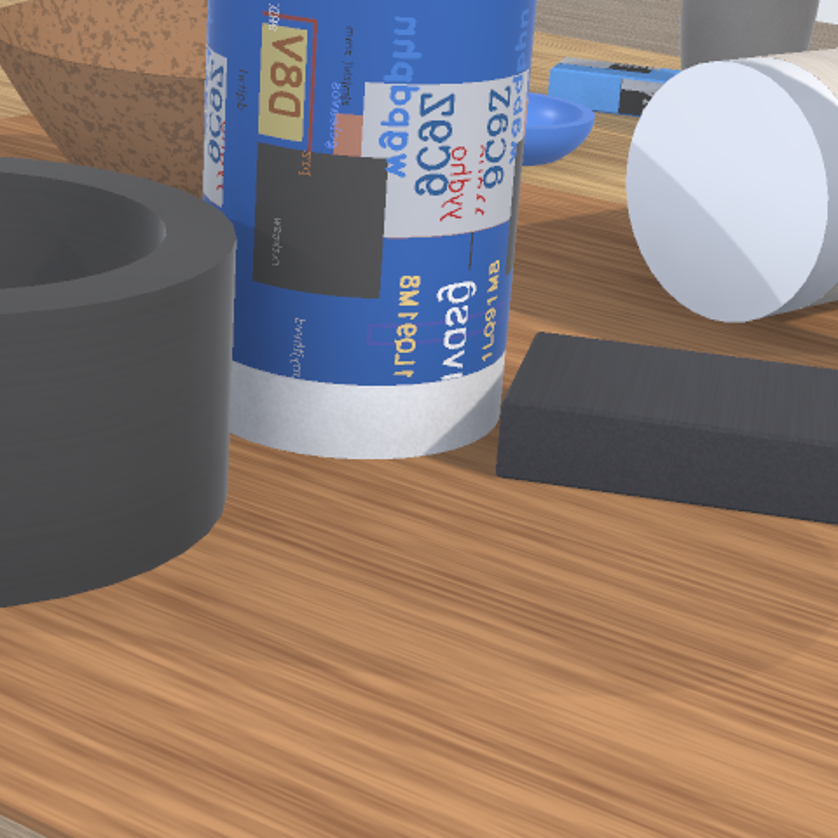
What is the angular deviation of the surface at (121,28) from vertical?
30 degrees

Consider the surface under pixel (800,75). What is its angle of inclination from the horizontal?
18 degrees

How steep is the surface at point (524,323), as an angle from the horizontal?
0 degrees

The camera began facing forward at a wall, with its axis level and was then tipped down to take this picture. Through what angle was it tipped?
21 degrees

